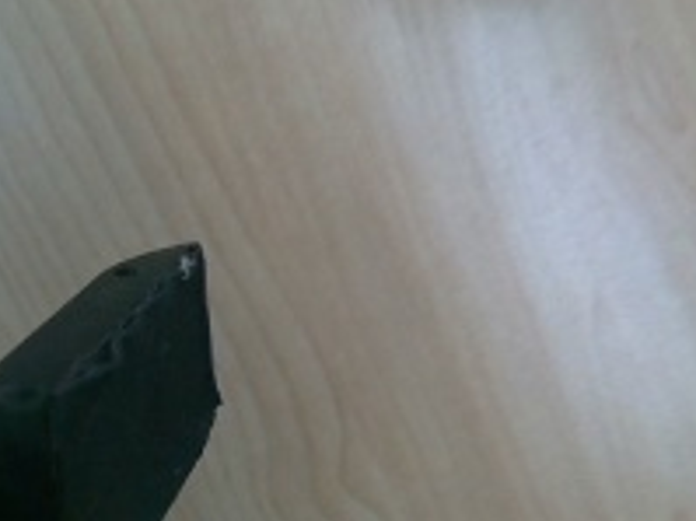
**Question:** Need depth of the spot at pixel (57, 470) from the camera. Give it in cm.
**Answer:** 6.8 cm.

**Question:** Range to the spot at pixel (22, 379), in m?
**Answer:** 0.071 m.

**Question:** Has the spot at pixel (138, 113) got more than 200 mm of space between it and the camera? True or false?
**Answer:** True.

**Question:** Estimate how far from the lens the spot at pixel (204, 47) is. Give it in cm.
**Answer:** 25.3 cm.

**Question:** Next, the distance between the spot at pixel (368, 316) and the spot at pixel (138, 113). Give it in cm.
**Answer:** 10.1 cm.

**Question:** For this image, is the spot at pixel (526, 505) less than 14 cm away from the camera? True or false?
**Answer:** False.

